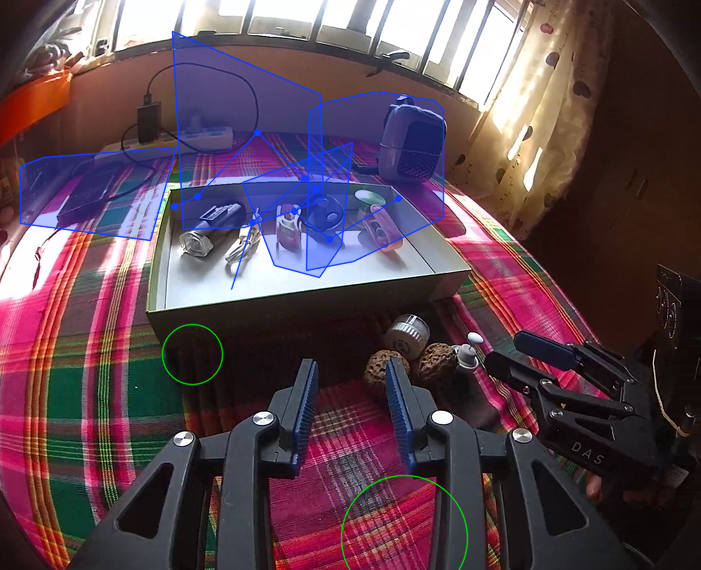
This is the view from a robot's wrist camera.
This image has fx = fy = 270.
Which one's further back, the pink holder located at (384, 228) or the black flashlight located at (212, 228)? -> the pink holder
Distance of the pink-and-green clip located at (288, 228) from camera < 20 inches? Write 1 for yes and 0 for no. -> 1
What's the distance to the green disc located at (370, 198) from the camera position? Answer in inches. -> approximately 10.6 inches
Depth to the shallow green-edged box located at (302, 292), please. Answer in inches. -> approximately 5.9 inches
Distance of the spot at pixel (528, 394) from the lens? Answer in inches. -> approximately 5.1 inches
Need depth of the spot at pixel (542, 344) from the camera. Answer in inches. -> approximately 6.6 inches
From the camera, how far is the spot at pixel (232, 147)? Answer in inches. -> approximately 14.8 inches
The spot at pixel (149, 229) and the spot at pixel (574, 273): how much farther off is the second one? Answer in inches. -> approximately 20.4 inches
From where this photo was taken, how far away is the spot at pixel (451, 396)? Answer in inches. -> approximately 6.7 inches
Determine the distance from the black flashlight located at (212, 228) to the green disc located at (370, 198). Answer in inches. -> approximately 6.3 inches
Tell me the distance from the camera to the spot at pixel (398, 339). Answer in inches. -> approximately 6.8 inches
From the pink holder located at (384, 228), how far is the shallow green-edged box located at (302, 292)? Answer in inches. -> approximately 5.1 inches
